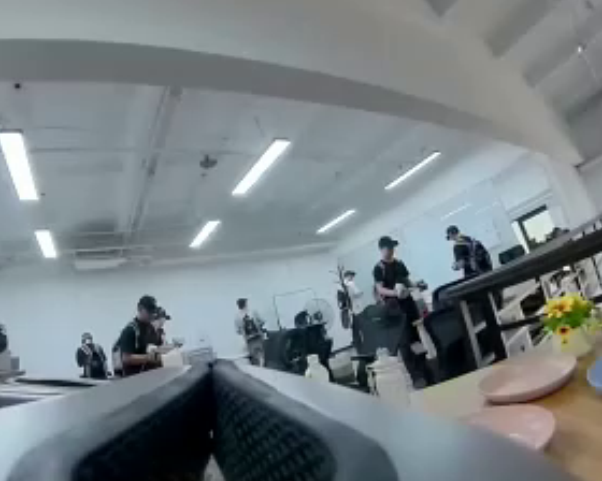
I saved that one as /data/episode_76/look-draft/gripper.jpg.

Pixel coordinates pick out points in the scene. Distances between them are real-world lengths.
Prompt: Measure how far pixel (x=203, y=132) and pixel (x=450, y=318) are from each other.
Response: 3.16 m

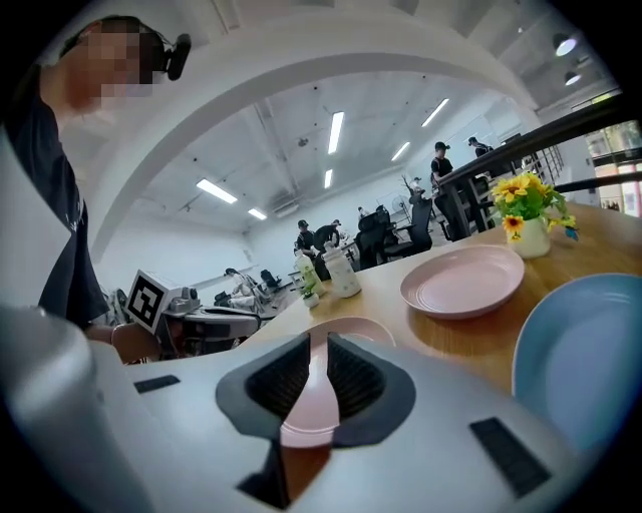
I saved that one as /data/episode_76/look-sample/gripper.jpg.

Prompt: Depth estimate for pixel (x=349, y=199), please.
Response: 5.32 m

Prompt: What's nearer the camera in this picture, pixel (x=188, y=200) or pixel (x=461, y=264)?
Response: pixel (x=461, y=264)

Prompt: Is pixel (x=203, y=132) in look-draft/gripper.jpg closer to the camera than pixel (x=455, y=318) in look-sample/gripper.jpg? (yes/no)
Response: no

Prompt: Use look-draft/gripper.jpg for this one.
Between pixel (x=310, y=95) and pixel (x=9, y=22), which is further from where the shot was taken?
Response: pixel (x=310, y=95)

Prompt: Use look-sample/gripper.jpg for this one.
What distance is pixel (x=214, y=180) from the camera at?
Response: 2.72 m

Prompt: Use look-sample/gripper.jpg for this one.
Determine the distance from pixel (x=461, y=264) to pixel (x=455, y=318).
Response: 0.21 m

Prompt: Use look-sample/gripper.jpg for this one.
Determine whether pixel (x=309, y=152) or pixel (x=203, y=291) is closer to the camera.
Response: pixel (x=203, y=291)

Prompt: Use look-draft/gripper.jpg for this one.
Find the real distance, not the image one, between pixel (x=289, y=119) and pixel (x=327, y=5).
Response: 2.13 m

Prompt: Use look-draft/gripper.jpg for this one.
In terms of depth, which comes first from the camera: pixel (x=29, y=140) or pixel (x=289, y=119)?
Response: pixel (x=29, y=140)

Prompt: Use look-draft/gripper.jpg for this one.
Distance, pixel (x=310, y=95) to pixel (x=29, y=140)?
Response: 2.92 m

